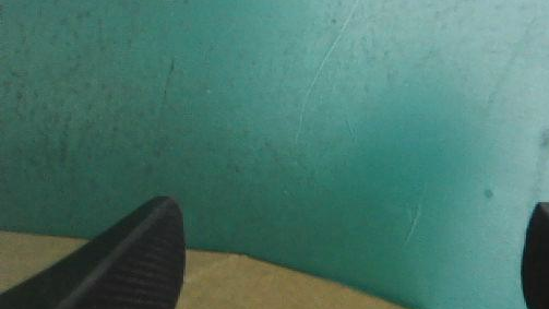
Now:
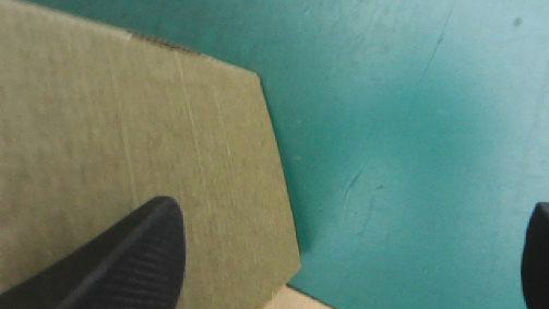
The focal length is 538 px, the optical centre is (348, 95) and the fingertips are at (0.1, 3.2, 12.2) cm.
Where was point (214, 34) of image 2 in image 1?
[196, 215]
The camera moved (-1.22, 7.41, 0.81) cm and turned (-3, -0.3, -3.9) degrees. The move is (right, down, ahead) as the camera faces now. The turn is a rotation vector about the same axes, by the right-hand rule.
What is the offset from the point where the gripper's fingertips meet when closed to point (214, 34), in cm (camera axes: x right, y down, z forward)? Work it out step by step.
In image 1: (196, 215)
Lens distortion: small
With the camera's turn undone = (196, 215) rotated by (3, 0.3, 3.9) degrees = (194, 175)
Parallax in y = 175 − 34 = 141 px
Pixels from centre = 175 − 95 = 80 px
Depth = (focal length × move down − pixels from centre × move ahead) ÷ parallax = (538 × 7.41 − 80 × 0.81) ÷ 141 = (3986.58 − 64.8) ÷ 141 = 3921.78 ÷ 141 = 27.8 cm
Right of the camera = (x − centre x) × depth ÷ focal length = (214 − 348) × 27.8 ÷ 538 = -6.9 cm
Down from the camera = (y − centre y) × depth ÷ focal length = (34 − 95) × 27.8 ÷ 538 = -3.2 cm
From the fingertips = (right, down, depth) − fingertips = (-6.9, -3.2, 27.8) − (0.1, 3.2, 12.2) = (-7.0, -6.4, 15.6) cm
Between the fingers? no
